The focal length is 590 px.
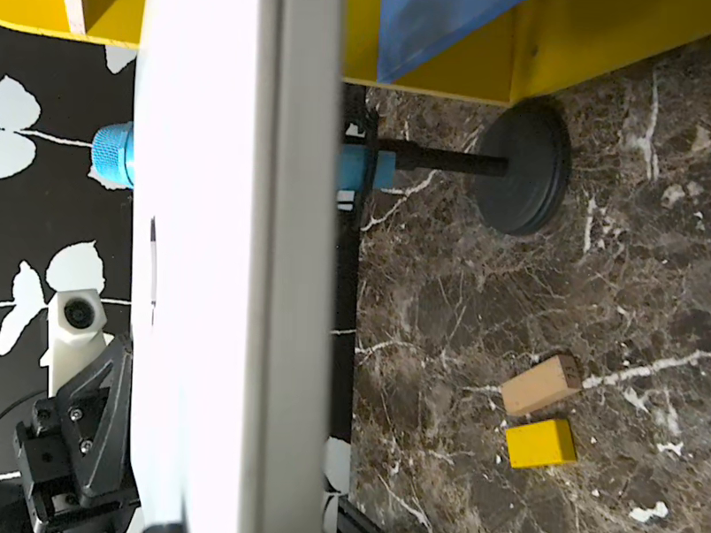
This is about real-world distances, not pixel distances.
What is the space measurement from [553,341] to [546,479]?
0.10 metres

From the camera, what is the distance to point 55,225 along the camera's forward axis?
743 millimetres

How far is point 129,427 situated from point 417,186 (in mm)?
511

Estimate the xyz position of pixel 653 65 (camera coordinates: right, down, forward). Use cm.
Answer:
(20.0, -13.3, 45.8)

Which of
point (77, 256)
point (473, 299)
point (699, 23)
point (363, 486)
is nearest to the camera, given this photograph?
point (699, 23)

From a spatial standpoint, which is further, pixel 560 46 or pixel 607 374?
pixel 560 46

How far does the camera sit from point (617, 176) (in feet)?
1.59

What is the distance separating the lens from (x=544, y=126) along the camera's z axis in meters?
0.53

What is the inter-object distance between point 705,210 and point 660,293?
2.27 inches

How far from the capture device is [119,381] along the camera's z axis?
11.78 inches

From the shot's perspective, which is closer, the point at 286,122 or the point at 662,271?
the point at 286,122

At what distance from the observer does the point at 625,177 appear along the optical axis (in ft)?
1.57

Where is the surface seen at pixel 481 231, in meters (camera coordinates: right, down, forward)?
(0.116, -0.035, 0.629)

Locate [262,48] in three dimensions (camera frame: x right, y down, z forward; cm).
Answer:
(-1.0, -2.1, 6.0)

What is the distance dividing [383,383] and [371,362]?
42mm

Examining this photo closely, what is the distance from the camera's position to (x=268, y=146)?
6.0 centimetres

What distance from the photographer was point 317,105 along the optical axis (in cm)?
6.1

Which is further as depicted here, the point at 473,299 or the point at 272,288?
the point at 473,299

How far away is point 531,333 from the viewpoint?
1.833ft

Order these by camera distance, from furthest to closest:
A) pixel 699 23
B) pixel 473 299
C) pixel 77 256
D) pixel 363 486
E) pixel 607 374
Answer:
pixel 363 486 → pixel 77 256 → pixel 473 299 → pixel 607 374 → pixel 699 23

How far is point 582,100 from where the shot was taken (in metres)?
0.52

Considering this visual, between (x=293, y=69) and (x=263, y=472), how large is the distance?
0.04m

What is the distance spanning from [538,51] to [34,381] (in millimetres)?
685
